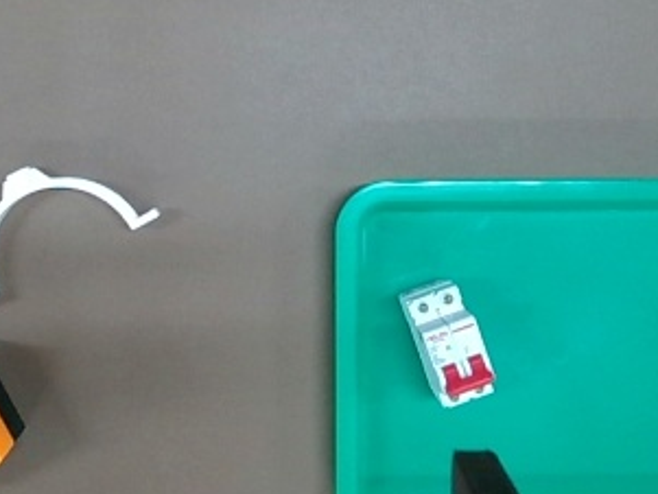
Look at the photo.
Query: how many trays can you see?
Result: there's one tray in view.
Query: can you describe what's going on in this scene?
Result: a green tray sits on a plain grey-brown surface, with a white circuit breaker with a red switch lying in it. off to the left there's a curved white piece partly cut off by the edge, and a bit of something black and orange below it. a black tip pokes in at the bottom, over the tray.
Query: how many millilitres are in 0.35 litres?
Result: 350 millilitres
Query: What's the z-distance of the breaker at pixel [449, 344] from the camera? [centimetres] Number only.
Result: 55.7
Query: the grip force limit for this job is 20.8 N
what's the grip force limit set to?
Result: the grip force limit is 20.8 N.
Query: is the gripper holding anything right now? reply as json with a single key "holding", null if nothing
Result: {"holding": null}
